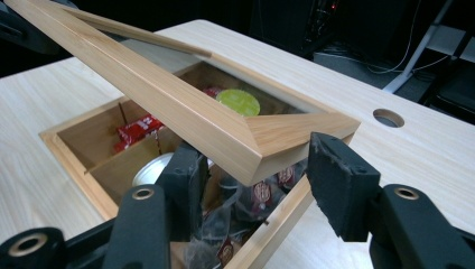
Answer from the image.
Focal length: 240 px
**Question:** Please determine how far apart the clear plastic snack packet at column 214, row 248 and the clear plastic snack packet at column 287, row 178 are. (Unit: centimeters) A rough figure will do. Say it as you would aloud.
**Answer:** nine centimetres

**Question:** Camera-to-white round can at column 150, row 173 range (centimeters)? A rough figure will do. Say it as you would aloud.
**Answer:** twenty-three centimetres

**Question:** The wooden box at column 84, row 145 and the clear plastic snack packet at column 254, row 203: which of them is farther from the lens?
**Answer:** the wooden box

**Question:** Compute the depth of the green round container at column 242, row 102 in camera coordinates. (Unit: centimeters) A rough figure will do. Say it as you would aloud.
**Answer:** twenty-nine centimetres

